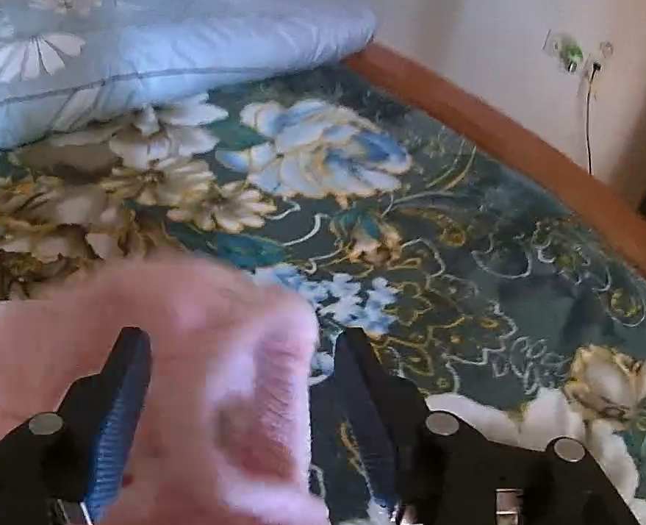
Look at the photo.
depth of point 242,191 0.381 m
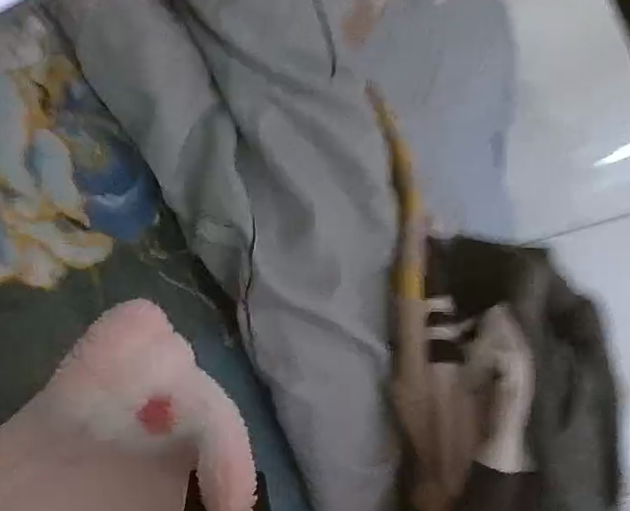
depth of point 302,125 0.307 m
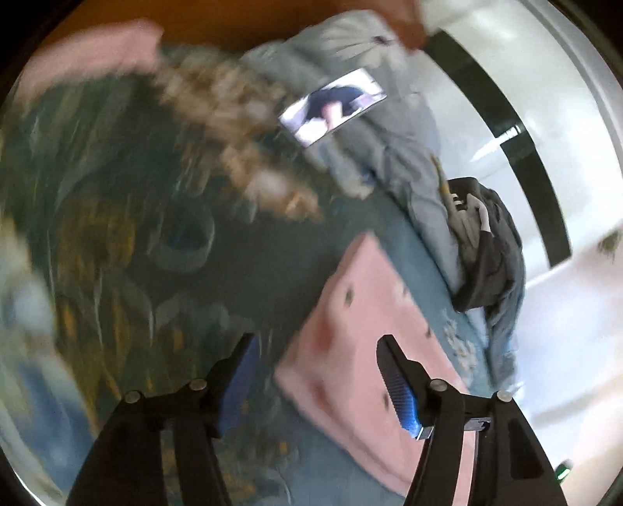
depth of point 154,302 0.114 m
